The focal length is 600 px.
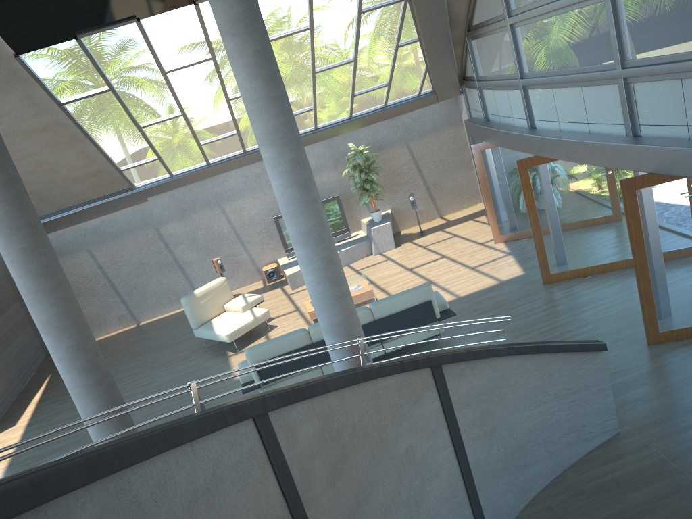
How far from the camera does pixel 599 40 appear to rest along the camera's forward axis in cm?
671

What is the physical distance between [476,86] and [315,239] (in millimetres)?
7291

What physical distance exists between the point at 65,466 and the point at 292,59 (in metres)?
8.96

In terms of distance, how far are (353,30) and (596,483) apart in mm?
7324

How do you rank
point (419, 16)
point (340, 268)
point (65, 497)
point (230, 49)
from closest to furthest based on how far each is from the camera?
point (65, 497)
point (230, 49)
point (340, 268)
point (419, 16)

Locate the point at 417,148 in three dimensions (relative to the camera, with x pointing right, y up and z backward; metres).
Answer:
(1.69, 2.61, -14.08)

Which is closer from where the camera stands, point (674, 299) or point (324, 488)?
point (324, 488)

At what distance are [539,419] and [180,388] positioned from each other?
302 centimetres

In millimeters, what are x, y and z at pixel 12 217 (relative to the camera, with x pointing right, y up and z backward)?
(-2694, 336, -4842)

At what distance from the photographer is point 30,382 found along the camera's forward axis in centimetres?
1216

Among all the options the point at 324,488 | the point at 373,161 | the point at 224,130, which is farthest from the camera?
the point at 373,161

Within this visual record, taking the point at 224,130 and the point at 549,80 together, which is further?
the point at 224,130

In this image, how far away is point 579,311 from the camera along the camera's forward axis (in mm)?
8061

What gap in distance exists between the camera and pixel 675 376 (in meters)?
6.17

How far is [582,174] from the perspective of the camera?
8557 millimetres

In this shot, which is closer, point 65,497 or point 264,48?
point 65,497

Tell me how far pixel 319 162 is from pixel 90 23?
272 inches

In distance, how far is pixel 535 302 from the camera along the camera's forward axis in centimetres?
872

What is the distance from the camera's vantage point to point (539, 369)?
5071 mm

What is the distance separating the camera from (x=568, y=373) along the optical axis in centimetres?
524

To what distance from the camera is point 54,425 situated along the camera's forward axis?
9.73 meters

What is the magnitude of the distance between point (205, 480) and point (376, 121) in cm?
1134

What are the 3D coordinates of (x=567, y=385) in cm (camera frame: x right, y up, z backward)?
(194, -110, -525)
